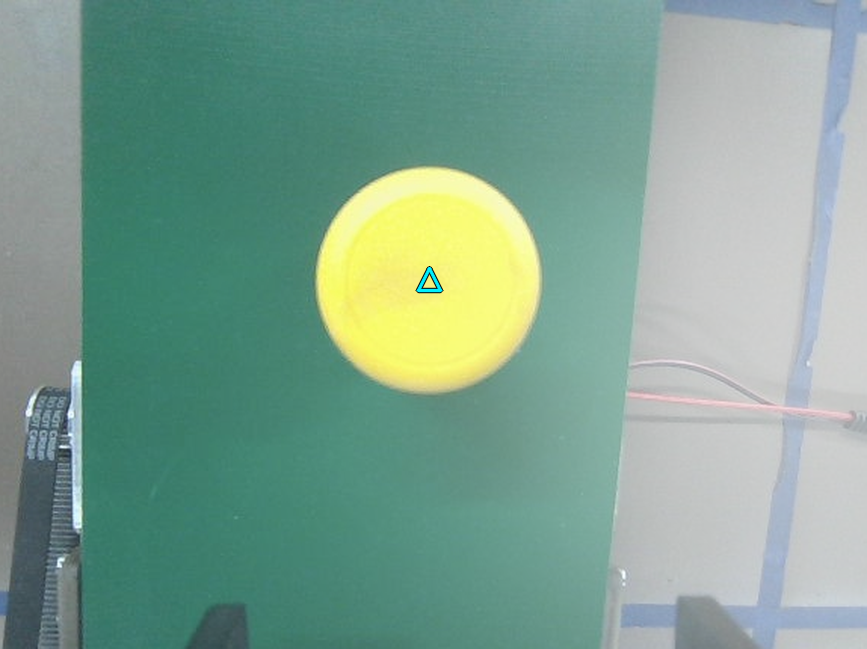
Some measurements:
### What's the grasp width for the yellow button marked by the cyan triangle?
4.9cm

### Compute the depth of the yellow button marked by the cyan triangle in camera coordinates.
14.9cm

